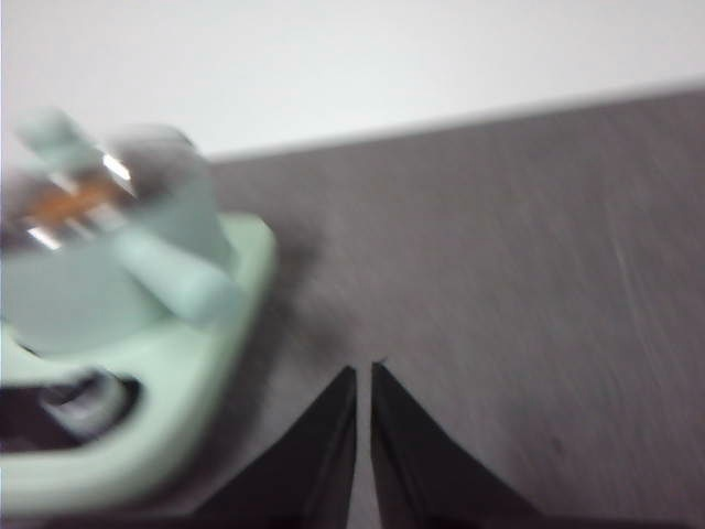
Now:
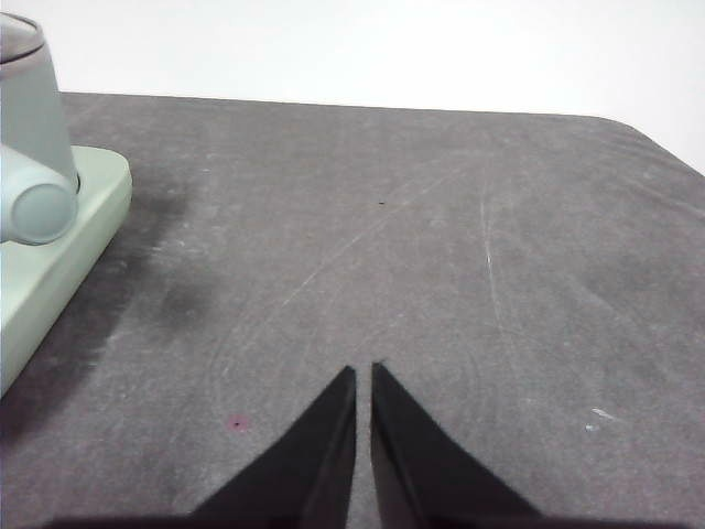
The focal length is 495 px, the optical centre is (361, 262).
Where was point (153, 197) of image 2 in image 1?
[291, 247]
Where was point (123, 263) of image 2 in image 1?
[275, 313]
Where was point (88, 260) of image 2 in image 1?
[247, 316]
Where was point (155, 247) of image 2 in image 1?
[299, 294]
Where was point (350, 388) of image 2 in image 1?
on the gripper
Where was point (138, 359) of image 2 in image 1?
[296, 397]
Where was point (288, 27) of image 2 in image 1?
[387, 63]
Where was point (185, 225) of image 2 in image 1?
[321, 270]
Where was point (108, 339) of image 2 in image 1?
[270, 382]
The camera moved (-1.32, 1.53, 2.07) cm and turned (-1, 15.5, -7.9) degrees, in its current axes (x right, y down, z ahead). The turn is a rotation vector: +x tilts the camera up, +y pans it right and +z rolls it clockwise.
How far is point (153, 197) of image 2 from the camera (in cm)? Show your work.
Same point in image 1: (291, 247)
Lens distortion: small
With the camera's turn undone = (291, 247) rotated by (1, -15.5, 7.9) degrees = (149, 217)
Shift in y = 217 - 197 = 20 px
Pixels from centre = 217 - 262 = -45 px
Depth = (focal length * move down - pixels from centre * move ahead) / shift = (495 * 1.53 - (-45) * 2.07) / 20 = (757.35 - (-93.15)) / 20 = 850.5 / 20 = 42.5 cm
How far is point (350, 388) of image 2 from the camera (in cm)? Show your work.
Same point in image 1: it moves with the camera, so can't triangulate
Depth by eye ~ 10.8 cm
